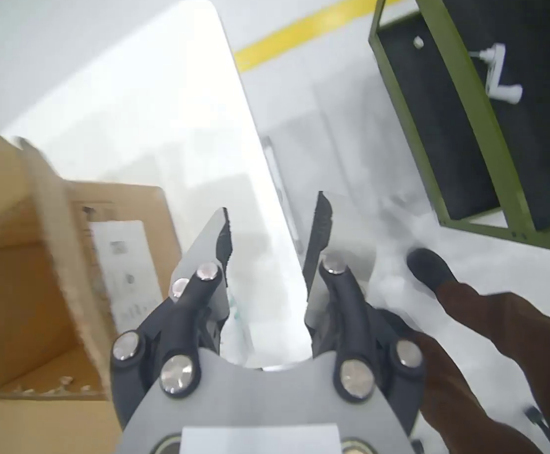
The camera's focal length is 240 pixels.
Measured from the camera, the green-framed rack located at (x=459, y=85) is 41cm away.
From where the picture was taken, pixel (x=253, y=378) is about 6cm away.
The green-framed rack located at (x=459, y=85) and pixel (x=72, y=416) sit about 78cm from each other.
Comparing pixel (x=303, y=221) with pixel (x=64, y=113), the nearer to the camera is pixel (x=64, y=113).
